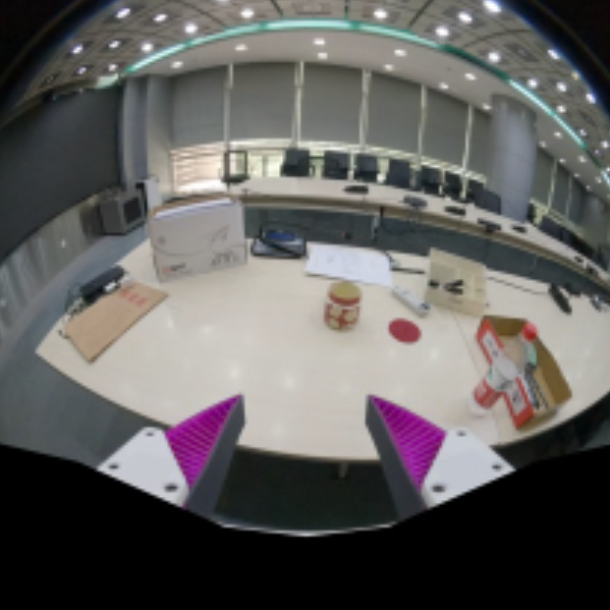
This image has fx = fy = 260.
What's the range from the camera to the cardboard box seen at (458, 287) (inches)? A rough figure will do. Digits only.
26

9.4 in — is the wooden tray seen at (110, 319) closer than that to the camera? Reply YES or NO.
NO

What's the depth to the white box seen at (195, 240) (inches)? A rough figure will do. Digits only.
29

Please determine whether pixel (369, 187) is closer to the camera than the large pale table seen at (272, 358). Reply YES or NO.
NO

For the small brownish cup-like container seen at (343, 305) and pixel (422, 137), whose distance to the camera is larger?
pixel (422, 137)

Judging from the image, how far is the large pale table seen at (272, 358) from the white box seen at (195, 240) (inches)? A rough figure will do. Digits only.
18

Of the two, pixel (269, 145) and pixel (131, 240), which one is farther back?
pixel (269, 145)

